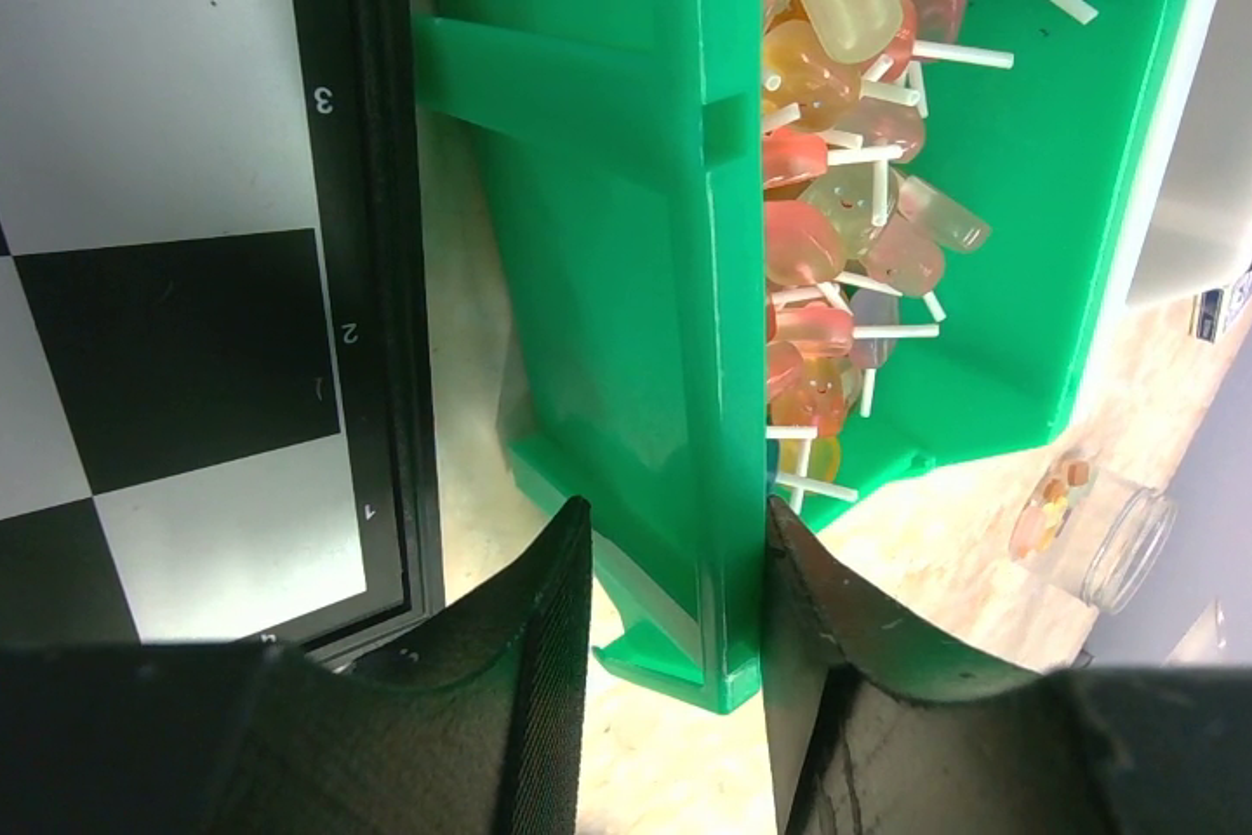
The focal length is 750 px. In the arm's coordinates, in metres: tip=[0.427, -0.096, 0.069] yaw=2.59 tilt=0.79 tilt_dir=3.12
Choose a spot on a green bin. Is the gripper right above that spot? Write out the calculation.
Green bin: at (602, 91)
Spot straight below the gripper: (550, 427)
Gap right in the image ≈ -0.025 m (measured parallel to the ground, though from here the point appears right of the landing spot)
Gap up in the image ≈ 0.080 m
Image right, in the arm's axes = (cos(yaw), sin(yaw)) = (cos(2.59), sin(2.59)) = (-0.852, 0.524)
Image up, in the arm's axes = (-sin(yaw), cos(yaw)) = (-0.524, -0.852)
Move = gap right × image right + gap up × image up = -0.025 × (-0.852, 0.524) + 0.080 × (-0.524, -0.852) = (-0.021, -0.081) m
Goal = tip + move = (0.427, -0.096) + (-0.021, -0.081) = (0.406, -0.177) m
Length of the move = √((-0.021)² + (-0.081)²) = 0.084 m
Lined up (within 0.02 m)? 0.084 ≥ 0.02, so no
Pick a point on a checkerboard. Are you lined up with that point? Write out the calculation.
Checkerboard: at (160, 508)
Spot straight below the gripper: (550, 427)
Gap right in the image ≈ -0.079 m
Gap up in the image ≈ 0.023 m (measured parallel to the ground, though from here the point appears below the landing spot)
Image right, in the arm's axes = (cos(yaw), sin(yaw)) = (cos(2.59), sin(2.59)) = (-0.852, 0.524)
Image up, in the arm's axes = (-sin(yaw), cos(yaw)) = (-0.524, -0.852)
Move = gap right × image right + gap up × image up = -0.079 × (-0.852, 0.524) + 0.023 × (-0.524, -0.852) = (0.055, -0.061) m
Goal = tip + move = (0.427, -0.096) + (0.055, -0.061) = (0.482, -0.157) m
Length of the move = √(0.055² + (-0.061)²) = 0.082 m
Lined up (within 0.02 m)? 0.082 ≥ 0.02, so no
